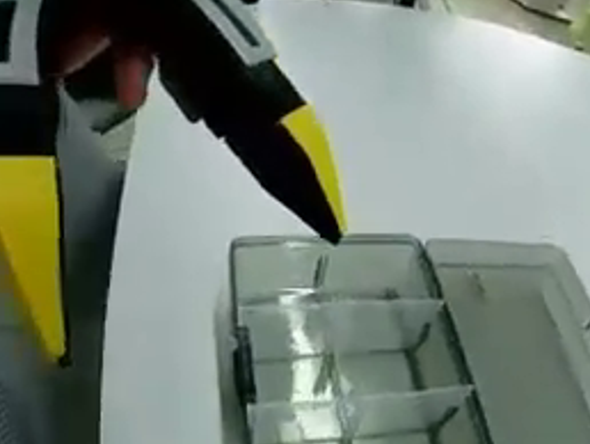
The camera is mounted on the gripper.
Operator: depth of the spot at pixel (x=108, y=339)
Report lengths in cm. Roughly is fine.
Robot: 28 cm from the camera.
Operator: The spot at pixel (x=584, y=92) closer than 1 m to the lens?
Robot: Yes.
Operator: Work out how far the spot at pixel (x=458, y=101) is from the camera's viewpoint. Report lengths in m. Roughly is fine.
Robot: 0.55 m, roughly.
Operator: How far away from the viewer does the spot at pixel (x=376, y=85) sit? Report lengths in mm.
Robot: 546 mm or so.
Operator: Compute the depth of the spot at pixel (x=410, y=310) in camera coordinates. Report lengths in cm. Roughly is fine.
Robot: 25 cm from the camera.
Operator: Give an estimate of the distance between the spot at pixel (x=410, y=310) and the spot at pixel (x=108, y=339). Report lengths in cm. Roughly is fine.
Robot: The distance is about 18 cm.
